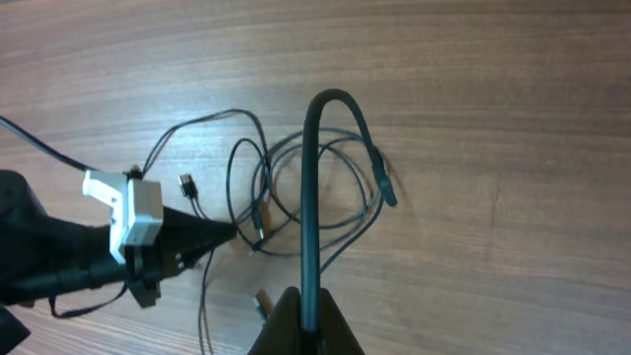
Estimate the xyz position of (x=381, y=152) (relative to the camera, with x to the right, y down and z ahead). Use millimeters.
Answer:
(75, -29, 402)

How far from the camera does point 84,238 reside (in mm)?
309

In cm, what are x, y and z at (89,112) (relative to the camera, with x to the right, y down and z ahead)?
(-35.1, -10.1, 53.1)

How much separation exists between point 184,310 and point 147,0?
448mm

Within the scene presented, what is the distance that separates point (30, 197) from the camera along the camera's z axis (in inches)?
10.66

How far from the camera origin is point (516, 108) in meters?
0.366

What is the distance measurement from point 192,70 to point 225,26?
7.6cm

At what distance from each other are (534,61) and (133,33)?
20.82 inches

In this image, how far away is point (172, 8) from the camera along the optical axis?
1.628 ft

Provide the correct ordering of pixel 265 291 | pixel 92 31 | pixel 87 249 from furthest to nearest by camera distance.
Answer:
pixel 92 31 → pixel 265 291 → pixel 87 249

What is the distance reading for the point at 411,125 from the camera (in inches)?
15.55

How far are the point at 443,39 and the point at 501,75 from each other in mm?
73

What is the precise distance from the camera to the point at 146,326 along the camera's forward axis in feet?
1.578

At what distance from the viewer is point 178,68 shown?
48.8 centimetres

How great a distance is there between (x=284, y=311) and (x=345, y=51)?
39.1 centimetres

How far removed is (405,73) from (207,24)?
0.916 feet

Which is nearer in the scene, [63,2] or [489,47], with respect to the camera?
[489,47]

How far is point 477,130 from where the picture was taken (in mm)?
375

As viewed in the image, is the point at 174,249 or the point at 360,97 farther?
the point at 360,97

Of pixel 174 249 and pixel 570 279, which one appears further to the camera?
pixel 570 279

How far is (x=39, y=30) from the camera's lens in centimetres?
57.3

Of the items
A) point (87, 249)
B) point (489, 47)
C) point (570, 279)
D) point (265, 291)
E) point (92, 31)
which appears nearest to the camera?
point (87, 249)

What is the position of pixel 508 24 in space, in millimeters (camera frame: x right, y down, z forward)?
(204, -162, 372)
